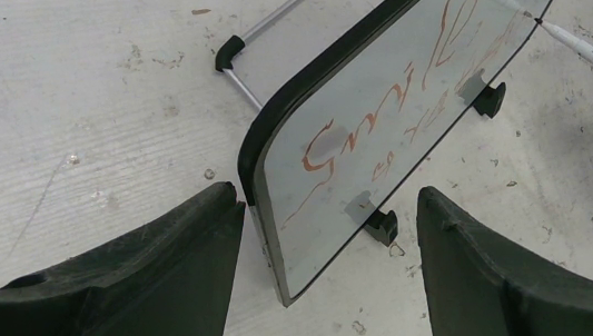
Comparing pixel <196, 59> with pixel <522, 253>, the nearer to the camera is pixel <522, 253>.
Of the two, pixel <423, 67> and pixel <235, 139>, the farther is pixel <235, 139>.
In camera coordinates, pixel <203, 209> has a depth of 11.9 centimeters.
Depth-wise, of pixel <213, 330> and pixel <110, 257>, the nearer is pixel <110, 257>.
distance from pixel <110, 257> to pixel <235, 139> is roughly 23.3 centimeters
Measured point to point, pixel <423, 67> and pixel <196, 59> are 18.0 centimeters apart.
